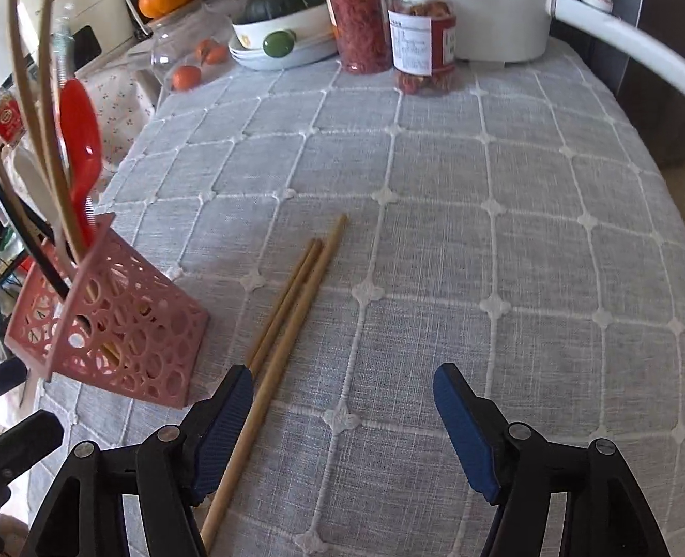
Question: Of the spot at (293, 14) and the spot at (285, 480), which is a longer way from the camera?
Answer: the spot at (293, 14)

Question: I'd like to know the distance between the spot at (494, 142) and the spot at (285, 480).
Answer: 26.4 cm

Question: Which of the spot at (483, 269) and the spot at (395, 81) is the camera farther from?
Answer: the spot at (395, 81)

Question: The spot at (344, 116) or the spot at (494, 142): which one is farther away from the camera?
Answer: the spot at (344, 116)

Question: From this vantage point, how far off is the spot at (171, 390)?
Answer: 15.6 cm

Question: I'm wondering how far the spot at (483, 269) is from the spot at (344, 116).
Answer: 17.7 cm

